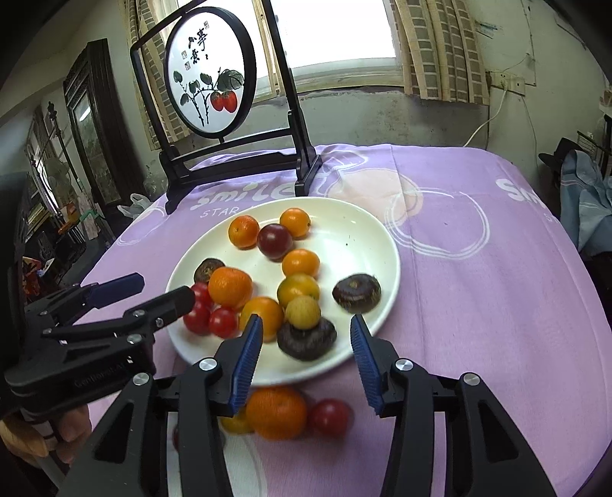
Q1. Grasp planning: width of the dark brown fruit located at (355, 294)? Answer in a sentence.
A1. To grasp the dark brown fruit located at (355, 294), the gripper must open about 4.0cm.

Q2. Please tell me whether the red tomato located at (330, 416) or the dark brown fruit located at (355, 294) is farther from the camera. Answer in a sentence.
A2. Of the red tomato located at (330, 416) and the dark brown fruit located at (355, 294), the camera is farther from the dark brown fruit.

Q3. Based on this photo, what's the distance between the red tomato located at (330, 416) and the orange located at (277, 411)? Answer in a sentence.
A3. The real-world distance between the red tomato located at (330, 416) and the orange located at (277, 411) is approximately 3.5cm.

